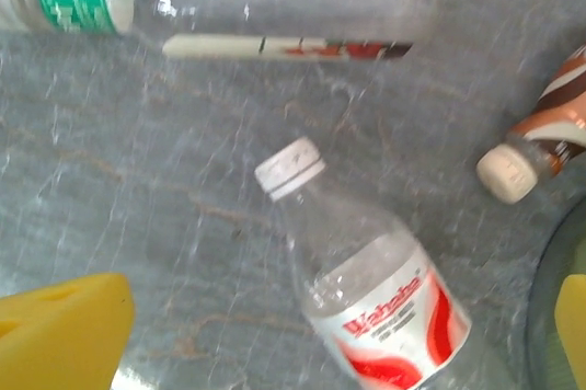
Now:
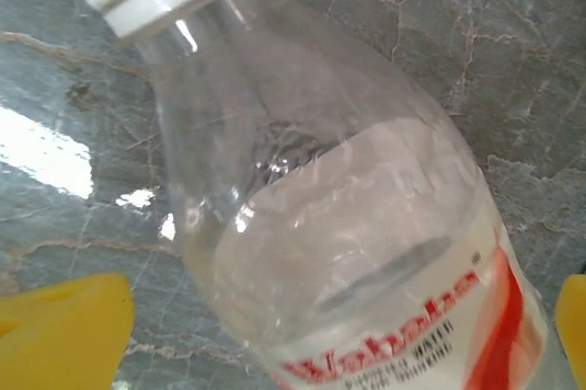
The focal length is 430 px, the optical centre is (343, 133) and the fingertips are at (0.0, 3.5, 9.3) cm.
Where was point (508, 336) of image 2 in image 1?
[444, 315]
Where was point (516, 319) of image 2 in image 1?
[447, 308]
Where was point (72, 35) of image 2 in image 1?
[236, 208]
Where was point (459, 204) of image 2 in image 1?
[406, 247]
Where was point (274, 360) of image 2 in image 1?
[340, 324]
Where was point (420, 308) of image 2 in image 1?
[397, 291]
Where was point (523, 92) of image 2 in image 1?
[450, 218]
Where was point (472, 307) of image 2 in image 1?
[421, 295]
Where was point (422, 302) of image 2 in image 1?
[397, 288]
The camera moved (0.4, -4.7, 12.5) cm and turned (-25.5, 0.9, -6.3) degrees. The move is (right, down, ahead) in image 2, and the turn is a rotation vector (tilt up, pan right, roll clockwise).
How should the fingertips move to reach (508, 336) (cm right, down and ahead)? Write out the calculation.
Match in image 1: (444, 315)
Lens distortion: small
With the camera's turn undone = (444, 315) rotated by (25.5, -0.9, 6.3) degrees = (420, 122)
Disparity in y = 122 - 336 = -214 px
Pixels from centre = 122 - 133 = -11 px
Depth = (focal length × move down - pixels from centre × move ahead) / disparity = (430 × (-4.7) - (-11) × 12.5) / (-214) = (-2021 - (-137.5)) / (-214) = -1883.5 / (-214) = 8.8 cm
Right of the camera = (x - centre x) × depth / focal length = (508 - 343) × 8.8 / 430 = 3.4 cm
Down from the camera = (y - centre y) × depth / focal length = (336 - 133) × 8.8 / 430 = 4.2 cm
From the fingertips = (right, down, depth) - fingertips = (3.4, 4.2, 8.8) - (0.0, 3.5, 9.3) = (3.4, 0.7, -0.5) cm
Between the fingers? maybe
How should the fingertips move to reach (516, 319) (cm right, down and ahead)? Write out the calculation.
Match in image 1: (447, 308)
Lens distortion: small
With the camera's turn undone = (447, 308) rotated by (25.5, -0.9, 6.3) degrees = (424, 117)
Disparity in y = 117 - 319 = -202 px
Pixels from centre = 117 - 133 = -16 px
Depth = (focal length × move down - pixels from centre × move ahead) / disparity = (430 × (-4.7) - (-16) × 12.5) / (-202) = (-2021 - (-200)) / (-202) = -1821 / (-202) = 9.0 cm
Right of the camera = (x - centre x) × depth / focal length = (516 - 343) × 9.0 / 430 = 3.6 cm
Down from the camera = (y - centre y) × depth / focal length = (319 - 133) × 9.0 / 430 = 3.9 cm
From the fingertips = (right, down, depth) - fingertips = (3.6, 3.9, 9.0) - (0.0, 3.5, 9.3) = (3.6, 0.4, -0.3) cm
Between the fingers? maybe
